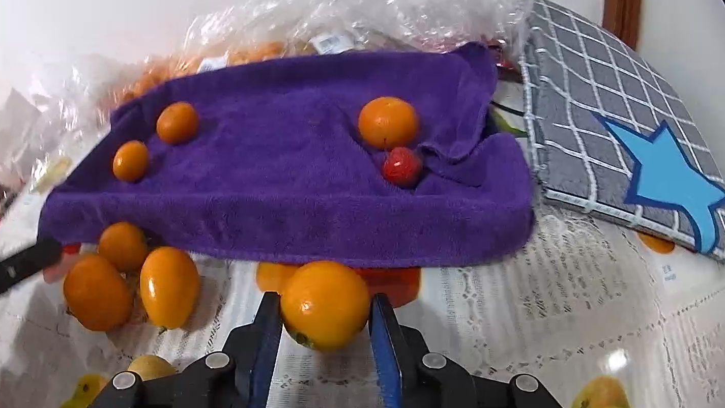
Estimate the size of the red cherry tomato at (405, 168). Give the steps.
Actual size ~ 2.2 cm
Edges: (385, 158), (420, 176)
Size in pixels = sqrt((420 - 385)**2 + (176 - 158)**2) = 39 px
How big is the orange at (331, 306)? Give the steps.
Actual size ~ 3.2 cm
Edges: (287, 281), (364, 325)
Size in pixels = sqrt((364 - 287)**2 + (325 - 281)**2) = 89 px
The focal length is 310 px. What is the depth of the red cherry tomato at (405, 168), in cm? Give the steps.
Depth = focal length * actual size / size in pixels = 310 * 2.2 / 39 = 17.5 cm
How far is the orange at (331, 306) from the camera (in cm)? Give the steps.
Depth = focal length * actual size / size in pixels = 310 * 3.2 / 89 = 11.1 cm
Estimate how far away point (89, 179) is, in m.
0.22
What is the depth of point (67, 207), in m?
0.18
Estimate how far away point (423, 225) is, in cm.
12.8
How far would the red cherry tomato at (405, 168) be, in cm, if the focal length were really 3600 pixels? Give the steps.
Depth = focal length * actual size / size in pixels = 3600 * 2.2 / 39 = 203.1 cm
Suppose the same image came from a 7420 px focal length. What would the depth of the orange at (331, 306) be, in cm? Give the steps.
Depth = focal length * actual size / size in pixels = 7420 * 3.2 / 89 = 266.8 cm
